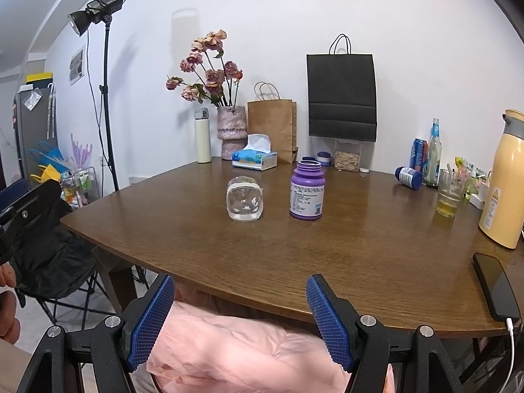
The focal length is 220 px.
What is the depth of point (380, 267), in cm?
25.2
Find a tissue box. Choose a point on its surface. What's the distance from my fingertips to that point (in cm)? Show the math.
Where the fingertips would meet: pixel (242, 277), depth ~ 12.9 cm
Tissue box: pixel (246, 159), depth ~ 76.1 cm
Forward = object depth - fingertip depth = 76.1 - 12.9 = 63.2 cm
Right of the fingertips ~ 2.0 cm
Down from the fingertips ~ -23.6 cm
Total distance = sqrt(forward**2 + right**2 + down**2) = sqrt(63.2**2 + 2.0**2 + (-23.6)**2) = 67.5 cm
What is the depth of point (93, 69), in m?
1.25
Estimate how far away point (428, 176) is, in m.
0.63
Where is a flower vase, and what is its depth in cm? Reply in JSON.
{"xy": [232, 123], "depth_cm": 87.3}
